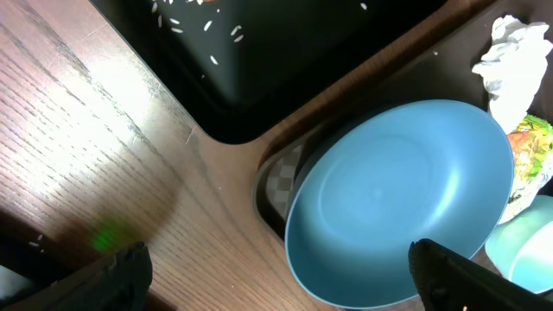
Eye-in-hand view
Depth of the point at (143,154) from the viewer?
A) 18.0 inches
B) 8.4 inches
B
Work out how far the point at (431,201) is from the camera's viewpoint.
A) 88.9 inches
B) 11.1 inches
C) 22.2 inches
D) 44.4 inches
B
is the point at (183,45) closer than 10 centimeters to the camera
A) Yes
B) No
B
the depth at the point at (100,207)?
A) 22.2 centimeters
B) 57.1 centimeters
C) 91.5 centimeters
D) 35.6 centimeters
A
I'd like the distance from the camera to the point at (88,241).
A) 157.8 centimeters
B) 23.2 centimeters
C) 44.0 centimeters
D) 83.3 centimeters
B
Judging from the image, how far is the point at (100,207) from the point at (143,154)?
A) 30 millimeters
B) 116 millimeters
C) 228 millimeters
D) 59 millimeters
D
